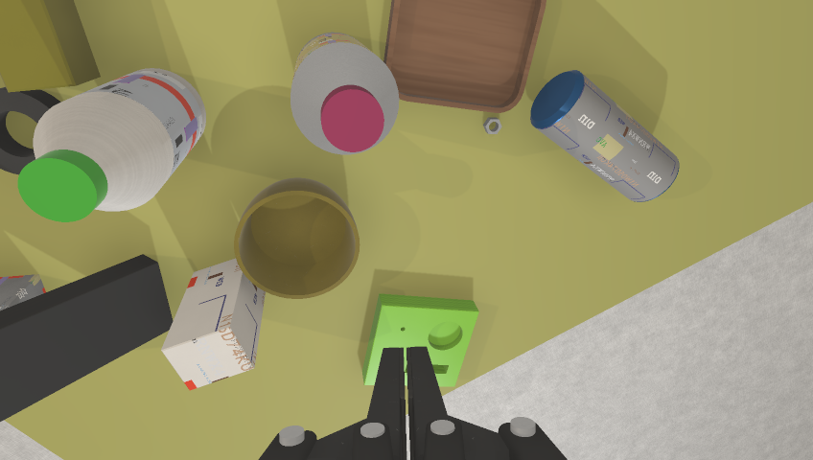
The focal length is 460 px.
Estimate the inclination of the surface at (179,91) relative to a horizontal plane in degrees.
90 deg
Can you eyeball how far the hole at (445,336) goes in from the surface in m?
0.008 m
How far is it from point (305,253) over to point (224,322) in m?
0.108 m
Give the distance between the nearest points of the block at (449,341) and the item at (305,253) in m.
0.058 m
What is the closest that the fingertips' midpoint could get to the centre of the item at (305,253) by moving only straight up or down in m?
0.086 m
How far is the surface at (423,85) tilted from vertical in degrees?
90 deg
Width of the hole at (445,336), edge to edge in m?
0.036 m
